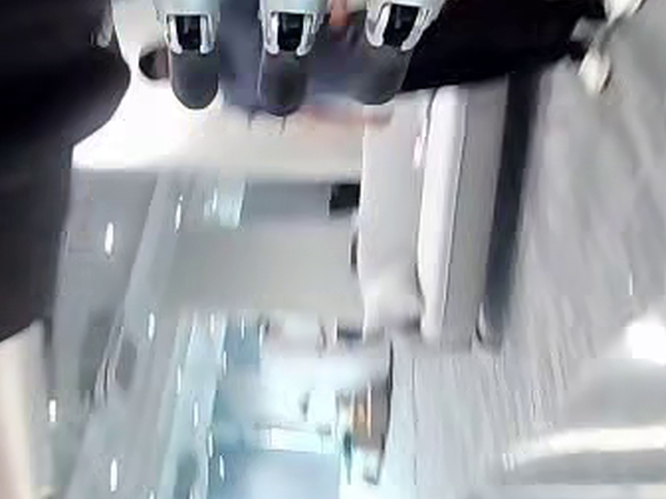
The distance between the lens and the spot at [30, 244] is 6.1 cm.
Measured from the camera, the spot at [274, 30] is 15.7 cm away.
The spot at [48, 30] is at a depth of 5.1 cm.
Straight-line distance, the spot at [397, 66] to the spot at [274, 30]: 3.4 cm.
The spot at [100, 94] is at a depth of 5.8 cm.
